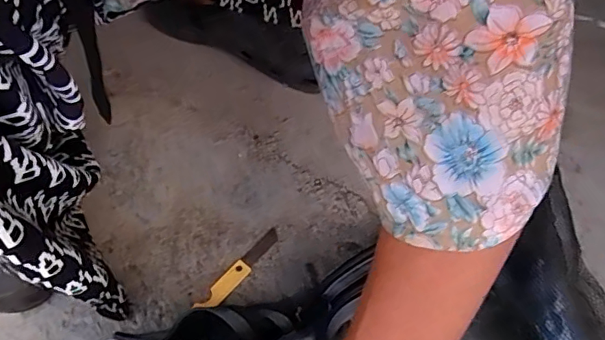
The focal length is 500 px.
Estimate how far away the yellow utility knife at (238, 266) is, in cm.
49.4
